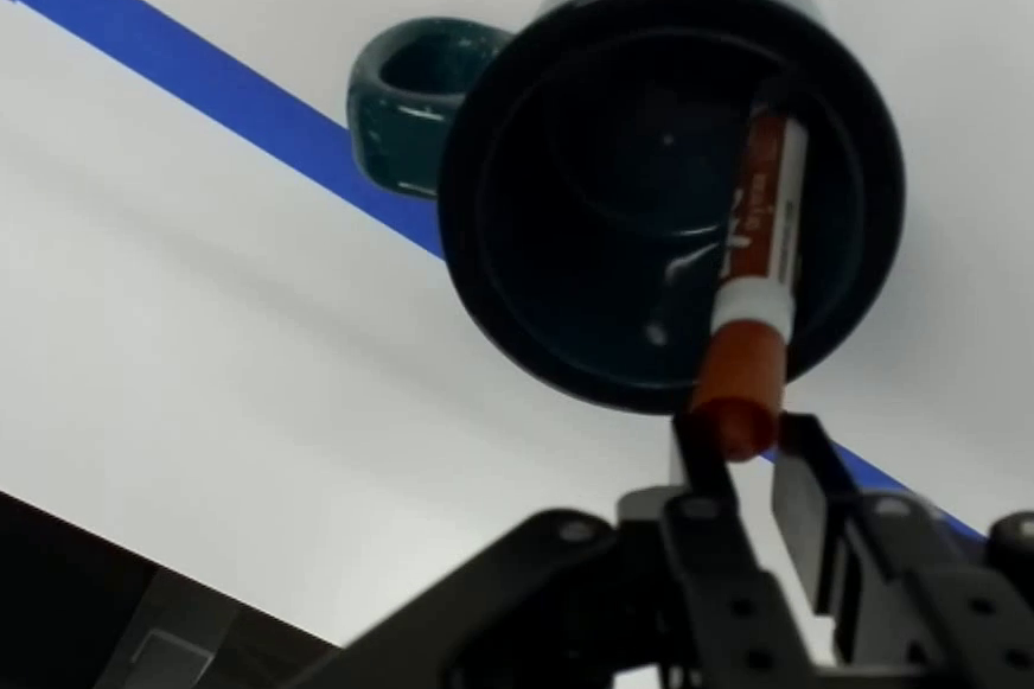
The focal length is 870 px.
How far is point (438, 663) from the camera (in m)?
0.094
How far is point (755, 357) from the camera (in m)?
0.169
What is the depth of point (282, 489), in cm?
38.7
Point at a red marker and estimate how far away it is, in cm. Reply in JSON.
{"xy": [739, 387], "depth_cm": 16.3}
